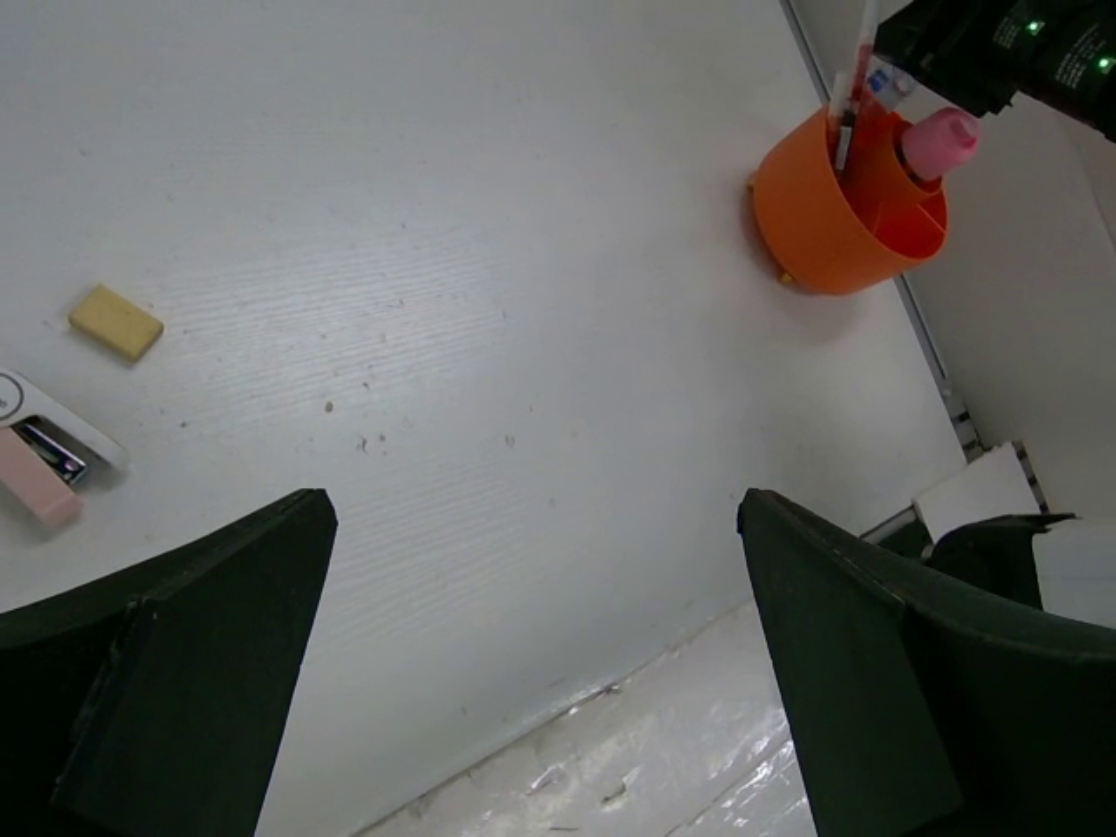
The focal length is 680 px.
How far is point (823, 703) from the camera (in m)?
0.106
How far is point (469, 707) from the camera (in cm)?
36.5
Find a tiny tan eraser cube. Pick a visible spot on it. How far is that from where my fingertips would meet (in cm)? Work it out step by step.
Where the fingertips would meet: at (536, 503), depth: about 14.9 cm
Tiny tan eraser cube: at (107, 314), depth: about 31.5 cm
Ahead = object depth - fingertip depth = 31.5 - 14.9 = 16.6 cm
Right of the fingertips: about -20.7 cm
Down from the fingertips: about -6.9 cm
Straight-line distance = sqrt(ahead^2 + right^2 + down^2) = sqrt(16.6^2 + (-20.7)^2 + (-6.9)^2) = 27.4 cm
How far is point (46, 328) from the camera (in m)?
0.310
